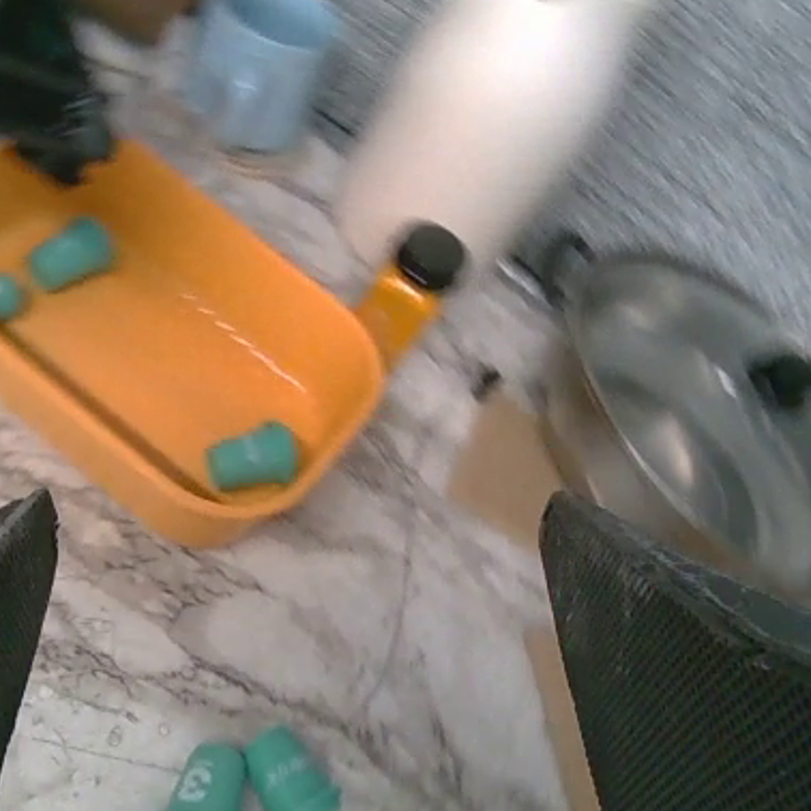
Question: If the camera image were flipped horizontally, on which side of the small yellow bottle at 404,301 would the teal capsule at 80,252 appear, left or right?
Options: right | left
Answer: right

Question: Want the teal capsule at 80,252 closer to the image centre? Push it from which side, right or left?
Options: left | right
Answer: left

